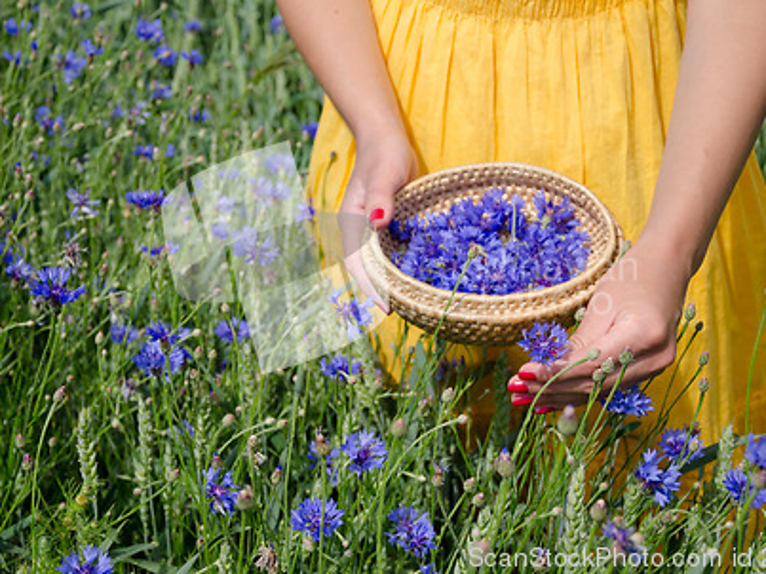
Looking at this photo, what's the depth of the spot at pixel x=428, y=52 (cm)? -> approximately 152 centimeters
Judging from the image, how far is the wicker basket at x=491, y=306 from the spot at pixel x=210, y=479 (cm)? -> approximately 28 centimeters
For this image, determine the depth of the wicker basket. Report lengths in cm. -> approximately 129 centimeters
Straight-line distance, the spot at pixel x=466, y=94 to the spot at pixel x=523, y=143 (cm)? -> approximately 7 centimeters
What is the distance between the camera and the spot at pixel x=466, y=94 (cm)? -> approximately 150 centimeters
